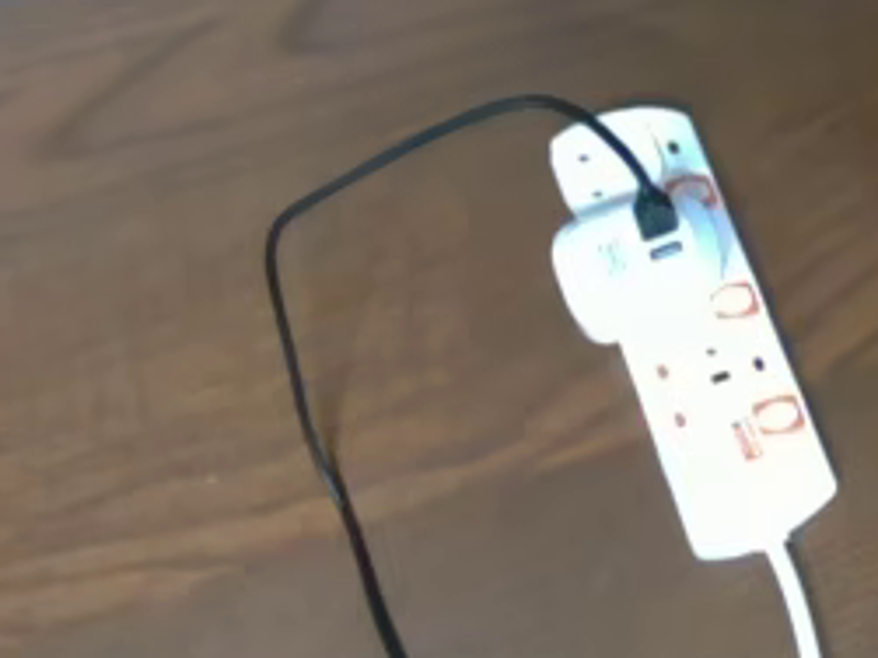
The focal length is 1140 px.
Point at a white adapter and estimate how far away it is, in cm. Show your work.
Location: (662, 295)
Opposite edges: (599, 138), (771, 548)
Apparent size = sqrt((771 - 599)**2 + (548 - 138)**2) = 445 px
Physical size ~ 19.7 cm
Depth = focal length * physical size / apparent size = 1140 * 19.7 / 445 = 50.5 cm
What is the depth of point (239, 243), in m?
0.56
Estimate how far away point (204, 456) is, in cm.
53.1
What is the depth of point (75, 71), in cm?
59.6
